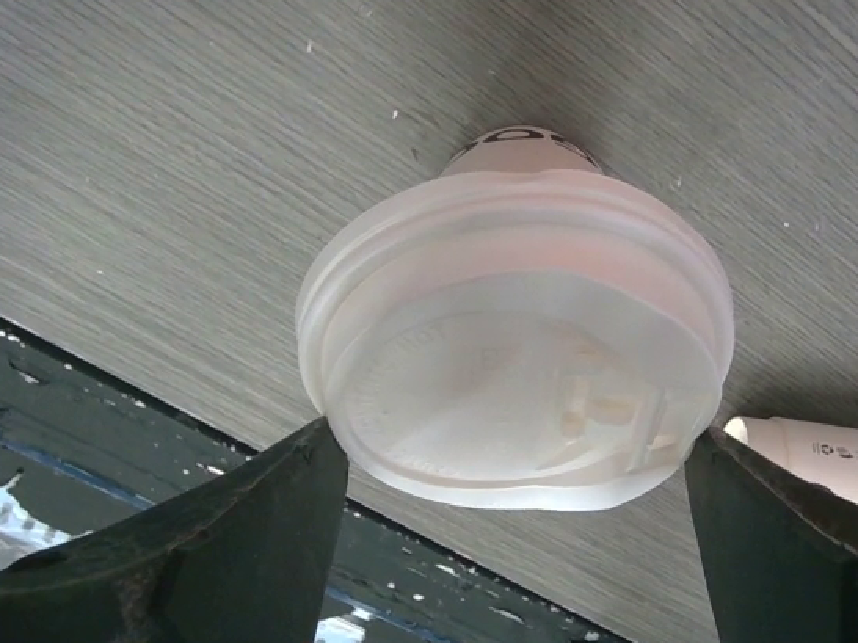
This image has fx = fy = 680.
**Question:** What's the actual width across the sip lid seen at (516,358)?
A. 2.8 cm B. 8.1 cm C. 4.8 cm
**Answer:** B.

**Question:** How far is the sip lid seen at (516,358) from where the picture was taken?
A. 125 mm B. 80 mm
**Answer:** A.

